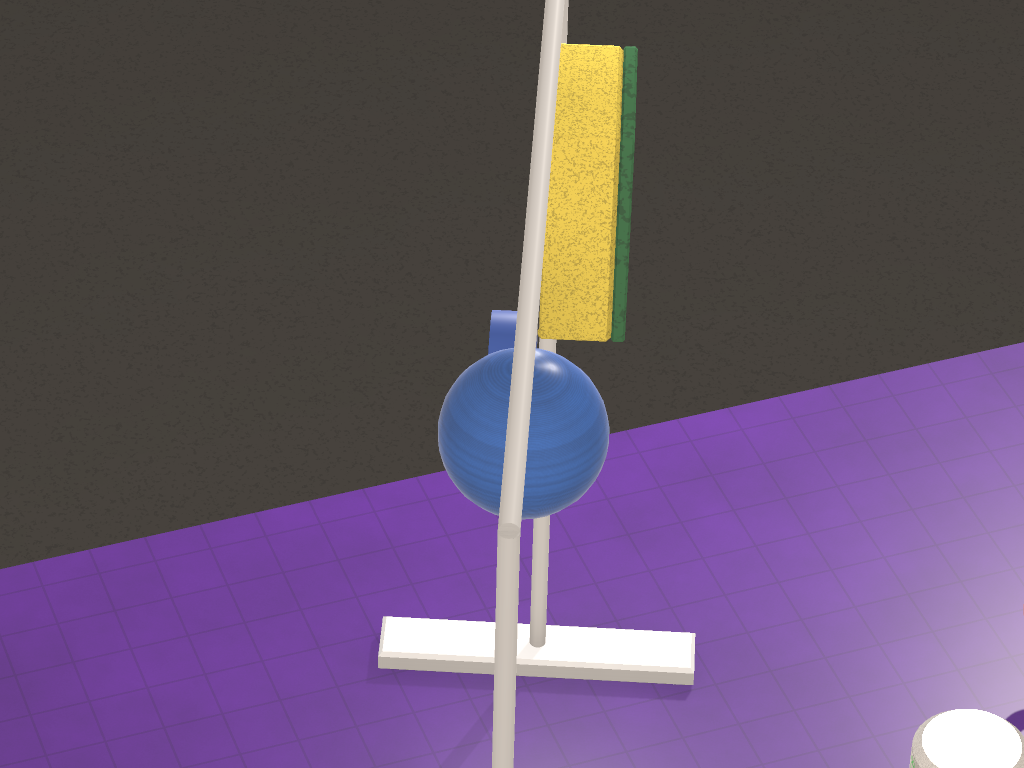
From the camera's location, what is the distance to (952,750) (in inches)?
68.39

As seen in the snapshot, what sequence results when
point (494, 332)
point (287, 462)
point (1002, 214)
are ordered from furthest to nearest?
1. point (1002, 214)
2. point (287, 462)
3. point (494, 332)

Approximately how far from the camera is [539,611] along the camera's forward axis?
6.385ft

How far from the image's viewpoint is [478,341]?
3356 millimetres

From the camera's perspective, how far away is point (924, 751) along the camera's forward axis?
68.36 inches

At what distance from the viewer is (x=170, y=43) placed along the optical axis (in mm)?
3699

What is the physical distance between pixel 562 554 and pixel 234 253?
4.763 ft

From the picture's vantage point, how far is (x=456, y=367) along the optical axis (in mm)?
3327

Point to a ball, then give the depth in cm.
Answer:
(552, 435), 147.0 cm

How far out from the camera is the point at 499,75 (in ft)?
12.039

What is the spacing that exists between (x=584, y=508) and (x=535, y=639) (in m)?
0.126

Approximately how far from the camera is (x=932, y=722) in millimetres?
1751

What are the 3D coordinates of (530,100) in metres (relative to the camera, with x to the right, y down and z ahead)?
(0.017, -0.267, 3.639)

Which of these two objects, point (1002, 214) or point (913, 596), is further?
point (1002, 214)

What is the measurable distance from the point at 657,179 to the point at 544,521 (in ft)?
5.449

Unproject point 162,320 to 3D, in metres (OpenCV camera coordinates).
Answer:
(-0.304, -0.055, 3.369)

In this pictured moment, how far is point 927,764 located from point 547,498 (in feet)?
1.080

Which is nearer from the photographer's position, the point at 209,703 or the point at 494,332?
the point at 494,332
